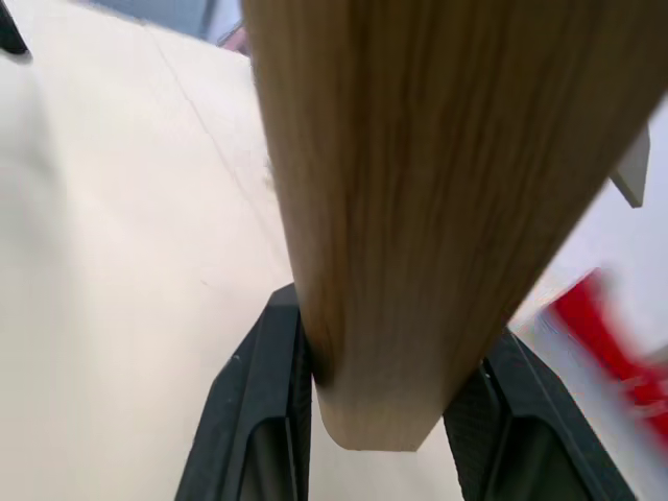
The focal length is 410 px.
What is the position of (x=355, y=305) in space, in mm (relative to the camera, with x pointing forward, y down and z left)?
(55, 7, -4)

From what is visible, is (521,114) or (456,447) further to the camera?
(456,447)

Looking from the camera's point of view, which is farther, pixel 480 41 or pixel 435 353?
pixel 435 353

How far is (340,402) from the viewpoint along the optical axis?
7.7 centimetres

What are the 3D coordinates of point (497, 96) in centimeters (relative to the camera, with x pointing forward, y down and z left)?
(3.7, -1.4, -1.5)

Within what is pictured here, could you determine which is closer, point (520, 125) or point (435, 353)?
point (520, 125)

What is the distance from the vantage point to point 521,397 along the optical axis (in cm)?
6.0

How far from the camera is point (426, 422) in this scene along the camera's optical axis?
8.3 cm

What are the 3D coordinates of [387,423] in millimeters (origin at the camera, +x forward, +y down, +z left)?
(84, 36, -12)

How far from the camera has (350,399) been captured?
0.075 meters

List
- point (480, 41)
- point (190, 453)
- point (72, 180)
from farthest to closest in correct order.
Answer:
point (72, 180), point (190, 453), point (480, 41)

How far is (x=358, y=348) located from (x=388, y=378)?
0.035 ft

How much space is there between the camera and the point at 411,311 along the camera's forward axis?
5.5cm

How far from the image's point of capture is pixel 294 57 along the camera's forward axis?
0.037 meters

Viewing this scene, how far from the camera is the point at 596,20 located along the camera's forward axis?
0.033 m

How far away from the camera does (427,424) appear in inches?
3.29

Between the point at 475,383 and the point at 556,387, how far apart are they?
0.012 m

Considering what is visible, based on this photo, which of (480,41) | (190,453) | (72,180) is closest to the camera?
(480,41)

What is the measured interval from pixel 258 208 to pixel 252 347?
0.269 meters

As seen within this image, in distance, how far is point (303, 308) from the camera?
62 mm
